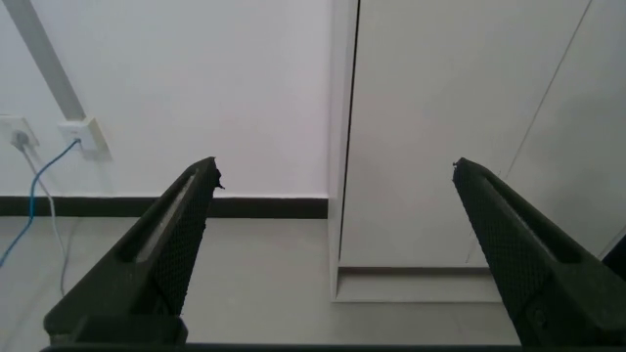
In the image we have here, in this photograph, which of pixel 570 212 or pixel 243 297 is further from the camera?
pixel 243 297

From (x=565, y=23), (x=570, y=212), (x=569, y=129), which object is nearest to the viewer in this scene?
(x=565, y=23)

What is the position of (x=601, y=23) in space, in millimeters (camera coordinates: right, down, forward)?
(286, -150, 307)

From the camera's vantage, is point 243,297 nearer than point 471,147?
No

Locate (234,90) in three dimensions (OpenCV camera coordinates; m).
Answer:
(-0.140, -0.162, 0.594)

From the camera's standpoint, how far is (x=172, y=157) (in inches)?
26.78

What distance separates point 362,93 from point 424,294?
0.459 m

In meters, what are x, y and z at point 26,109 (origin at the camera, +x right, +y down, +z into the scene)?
(-0.552, -0.134, 0.620)

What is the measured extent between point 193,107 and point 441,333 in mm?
634

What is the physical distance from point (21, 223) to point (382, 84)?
0.905 metres

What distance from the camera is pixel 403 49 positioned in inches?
12.58

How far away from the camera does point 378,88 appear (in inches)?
13.53

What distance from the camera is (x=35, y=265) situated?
68.5cm

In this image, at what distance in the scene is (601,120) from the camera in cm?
36.7

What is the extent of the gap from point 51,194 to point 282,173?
545 millimetres

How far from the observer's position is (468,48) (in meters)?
0.320

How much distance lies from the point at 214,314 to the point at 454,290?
18.65 inches

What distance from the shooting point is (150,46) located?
21.72 inches

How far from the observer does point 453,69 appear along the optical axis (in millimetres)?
333

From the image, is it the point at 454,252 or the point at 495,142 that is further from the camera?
the point at 454,252

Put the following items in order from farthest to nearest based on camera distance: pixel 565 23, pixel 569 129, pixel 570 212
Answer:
1. pixel 570 212
2. pixel 569 129
3. pixel 565 23

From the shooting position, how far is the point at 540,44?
0.319 m

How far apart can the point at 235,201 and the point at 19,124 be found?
0.453 m
